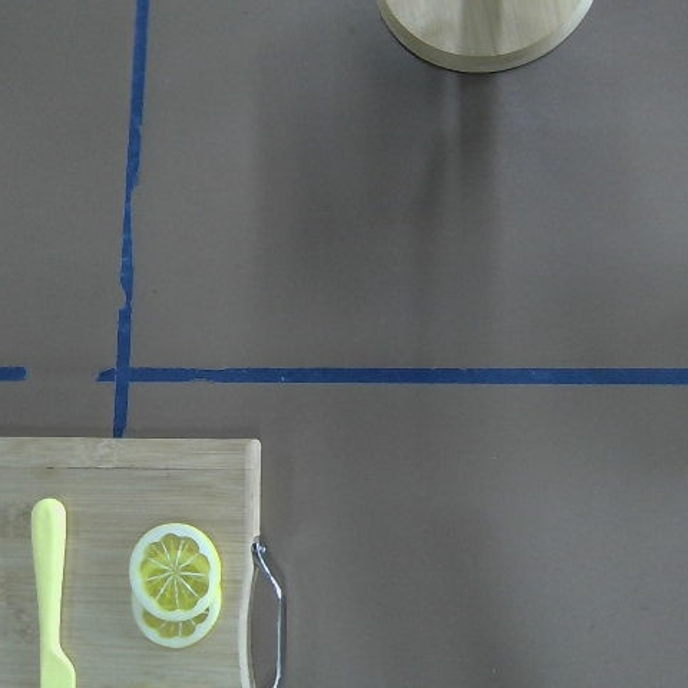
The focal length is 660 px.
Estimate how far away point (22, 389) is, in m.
0.462
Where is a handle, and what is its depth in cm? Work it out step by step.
Location: (49, 515)
Opposite edges: (48, 499), (48, 647)
Size in pixels = 647 − 499 = 148 px
Physical size ≈ 9.2 cm
Distance = focal length × physical size / size in pixels = 660 × 9.2 / 148 = 41.0 cm
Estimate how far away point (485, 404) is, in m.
0.418
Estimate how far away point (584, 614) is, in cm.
39.9
